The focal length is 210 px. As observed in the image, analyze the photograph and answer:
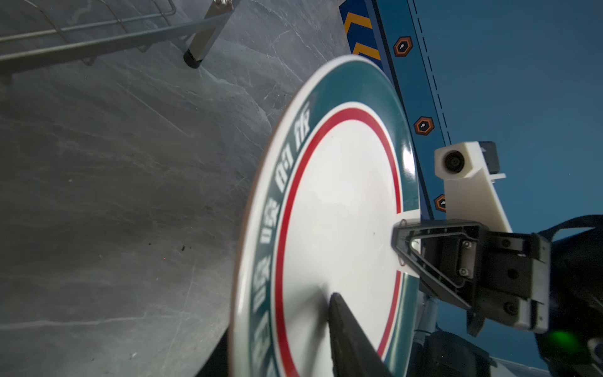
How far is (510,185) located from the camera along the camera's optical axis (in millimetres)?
472

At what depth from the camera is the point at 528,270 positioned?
153 mm

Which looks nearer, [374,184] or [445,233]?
[374,184]

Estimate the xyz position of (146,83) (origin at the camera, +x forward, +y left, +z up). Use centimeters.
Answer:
(18.8, 13.1, 8.4)

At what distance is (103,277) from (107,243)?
0.022 m

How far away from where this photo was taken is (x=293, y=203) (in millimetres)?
71

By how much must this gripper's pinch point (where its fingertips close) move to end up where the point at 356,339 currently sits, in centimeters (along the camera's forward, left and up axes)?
(-2.7, -2.1, 0.5)

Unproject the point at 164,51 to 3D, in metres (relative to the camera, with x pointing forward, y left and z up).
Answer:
(0.205, 0.125, 0.121)

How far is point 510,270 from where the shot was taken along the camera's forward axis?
163 millimetres

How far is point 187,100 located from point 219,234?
130 mm

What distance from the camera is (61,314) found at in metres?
0.131

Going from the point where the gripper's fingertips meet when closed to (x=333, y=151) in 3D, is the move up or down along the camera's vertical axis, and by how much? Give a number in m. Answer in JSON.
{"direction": "up", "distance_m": 0.065}

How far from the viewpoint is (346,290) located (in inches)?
4.27

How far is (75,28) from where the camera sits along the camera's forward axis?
0.524 feet

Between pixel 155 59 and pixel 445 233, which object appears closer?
pixel 445 233

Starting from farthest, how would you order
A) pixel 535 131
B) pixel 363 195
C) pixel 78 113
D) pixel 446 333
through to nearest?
1. pixel 535 131
2. pixel 446 333
3. pixel 78 113
4. pixel 363 195

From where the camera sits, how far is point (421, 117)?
1.791 feet

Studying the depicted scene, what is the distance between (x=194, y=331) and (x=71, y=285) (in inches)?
3.66

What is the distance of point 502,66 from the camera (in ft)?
1.450

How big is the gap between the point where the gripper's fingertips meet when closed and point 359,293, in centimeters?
4.6

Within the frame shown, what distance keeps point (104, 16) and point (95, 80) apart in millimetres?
56

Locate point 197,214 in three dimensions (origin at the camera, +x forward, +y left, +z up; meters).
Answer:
(0.200, 0.091, -0.026)

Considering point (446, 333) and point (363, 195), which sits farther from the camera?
point (446, 333)

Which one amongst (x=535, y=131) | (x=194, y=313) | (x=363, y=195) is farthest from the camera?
(x=535, y=131)

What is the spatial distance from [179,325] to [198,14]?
297 millimetres

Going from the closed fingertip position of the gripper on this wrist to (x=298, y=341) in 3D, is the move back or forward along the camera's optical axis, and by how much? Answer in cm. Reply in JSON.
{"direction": "back", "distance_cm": 1.9}

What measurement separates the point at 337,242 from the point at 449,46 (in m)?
0.606
